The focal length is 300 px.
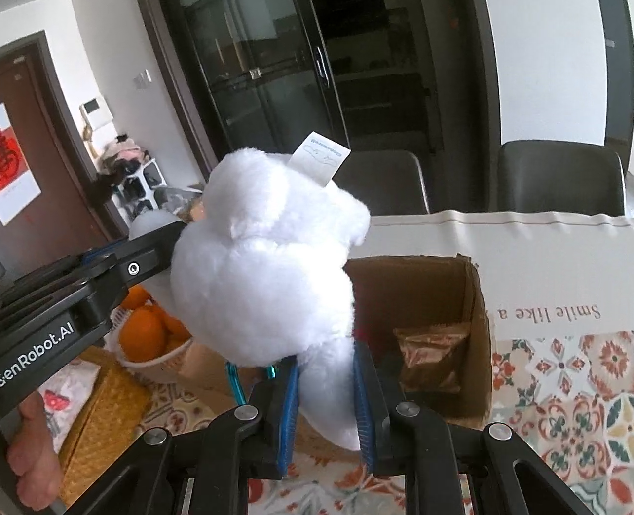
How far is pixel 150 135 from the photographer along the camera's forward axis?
5.040ft

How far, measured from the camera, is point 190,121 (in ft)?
4.711

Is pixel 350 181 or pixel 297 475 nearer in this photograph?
pixel 297 475

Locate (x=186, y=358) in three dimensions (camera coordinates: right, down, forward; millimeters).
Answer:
(-109, 83, 226)

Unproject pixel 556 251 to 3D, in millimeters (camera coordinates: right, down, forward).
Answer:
(402, -16, 395)

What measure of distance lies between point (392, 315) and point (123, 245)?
0.256 meters

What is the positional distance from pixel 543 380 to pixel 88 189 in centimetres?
216.1

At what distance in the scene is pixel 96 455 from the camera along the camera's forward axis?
0.840ft

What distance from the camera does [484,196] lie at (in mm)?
1401

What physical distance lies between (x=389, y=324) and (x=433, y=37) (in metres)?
1.428

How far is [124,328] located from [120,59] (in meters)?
1.779

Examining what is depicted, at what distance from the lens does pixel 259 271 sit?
0.336 ft

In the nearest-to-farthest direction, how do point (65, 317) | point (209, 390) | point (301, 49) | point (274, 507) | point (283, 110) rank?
point (65, 317), point (209, 390), point (274, 507), point (301, 49), point (283, 110)

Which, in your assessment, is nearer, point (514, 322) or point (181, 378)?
point (181, 378)

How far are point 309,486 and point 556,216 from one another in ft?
1.984

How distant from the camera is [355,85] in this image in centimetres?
143.8

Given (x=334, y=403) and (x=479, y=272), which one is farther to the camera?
(x=479, y=272)

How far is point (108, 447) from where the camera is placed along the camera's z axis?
28.0 centimetres

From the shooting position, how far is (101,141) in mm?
1456

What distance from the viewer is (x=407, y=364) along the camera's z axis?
25.4cm

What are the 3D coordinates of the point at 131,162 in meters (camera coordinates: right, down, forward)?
(-1.070, -0.566, 1.467)

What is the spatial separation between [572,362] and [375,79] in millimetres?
1546

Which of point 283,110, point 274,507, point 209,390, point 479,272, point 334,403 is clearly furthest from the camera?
point 283,110
